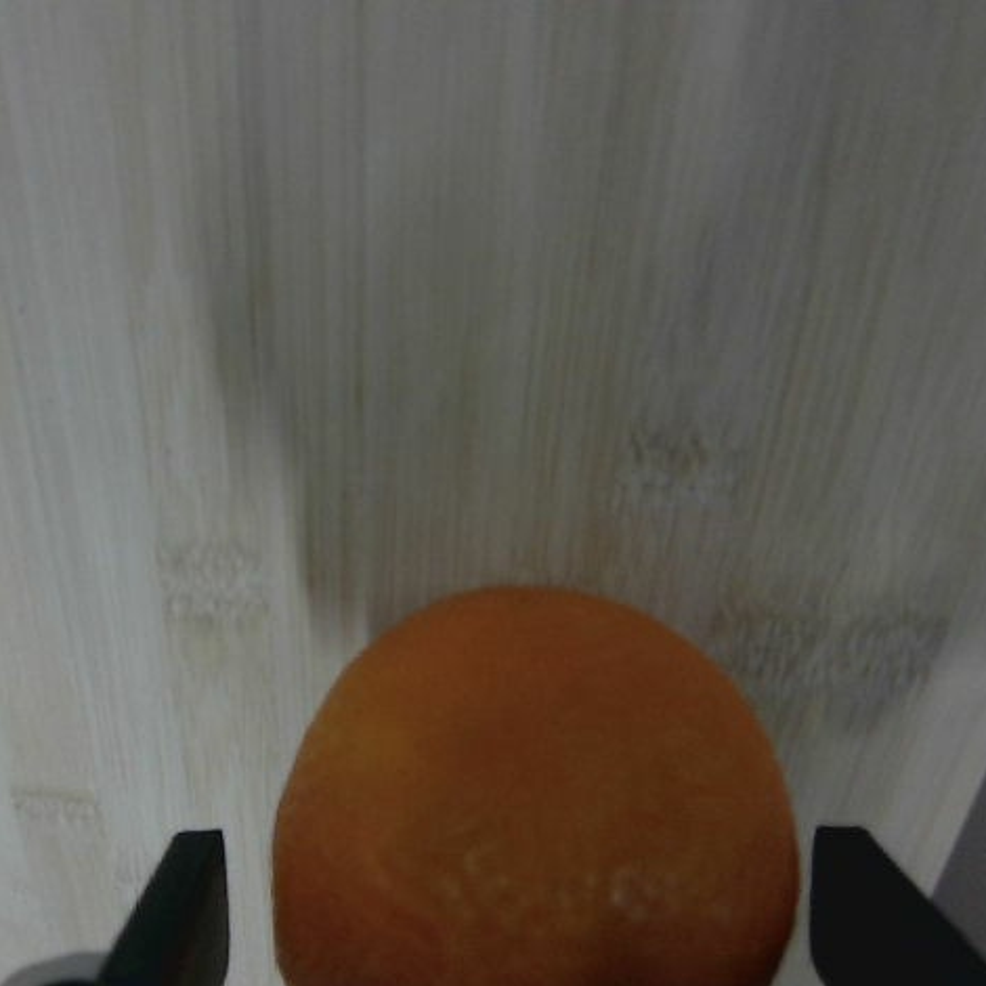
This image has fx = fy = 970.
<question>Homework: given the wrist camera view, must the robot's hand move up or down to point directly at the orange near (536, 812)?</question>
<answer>up</answer>
